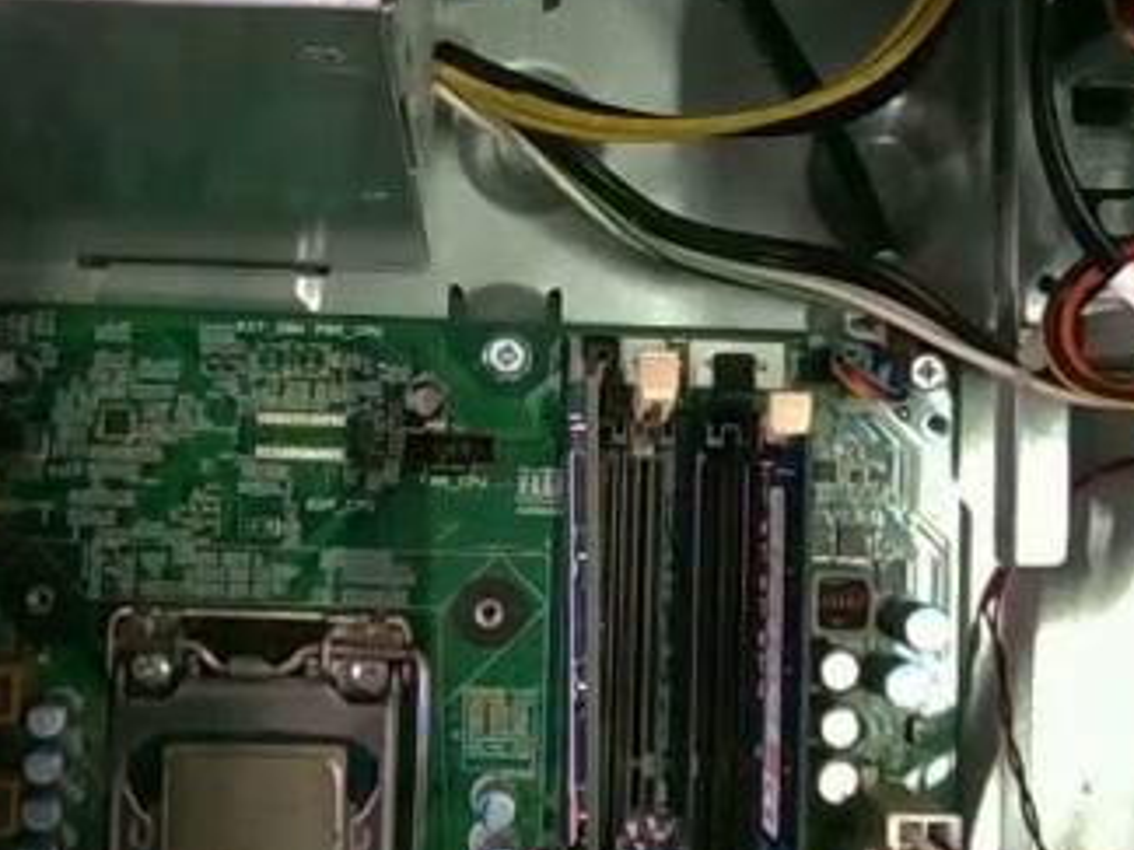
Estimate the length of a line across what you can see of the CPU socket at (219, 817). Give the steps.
Actual span ≈ 4.5 cm
Edges: (115, 816), (395, 820)
Apparent span = sqrt((395 - 115)^2 + (820 - 816)^2) = 280 px
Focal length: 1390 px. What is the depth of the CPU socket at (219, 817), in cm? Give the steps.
Distance from the camera = focal length * actual span / apparent span = 1390 * 4.5 / 280 = 22.3 cm
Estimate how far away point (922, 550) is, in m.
0.238
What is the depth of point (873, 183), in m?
0.252
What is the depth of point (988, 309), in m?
0.250
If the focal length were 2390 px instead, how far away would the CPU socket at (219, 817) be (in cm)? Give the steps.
Distance from the camera = focal length * actual span / apparent span = 2390 * 4.5 / 280 = 38.4 cm
